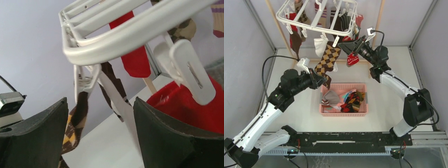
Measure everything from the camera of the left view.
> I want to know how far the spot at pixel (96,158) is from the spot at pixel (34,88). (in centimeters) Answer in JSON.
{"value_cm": 42.5}
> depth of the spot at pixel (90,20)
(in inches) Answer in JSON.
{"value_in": 6.2}
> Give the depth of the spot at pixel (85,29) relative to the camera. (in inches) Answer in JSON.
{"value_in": 6.2}
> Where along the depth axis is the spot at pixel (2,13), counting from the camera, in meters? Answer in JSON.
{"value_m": 0.572}
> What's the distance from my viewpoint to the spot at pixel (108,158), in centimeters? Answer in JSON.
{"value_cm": 59.3}
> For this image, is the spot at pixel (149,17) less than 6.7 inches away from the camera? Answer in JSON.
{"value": true}
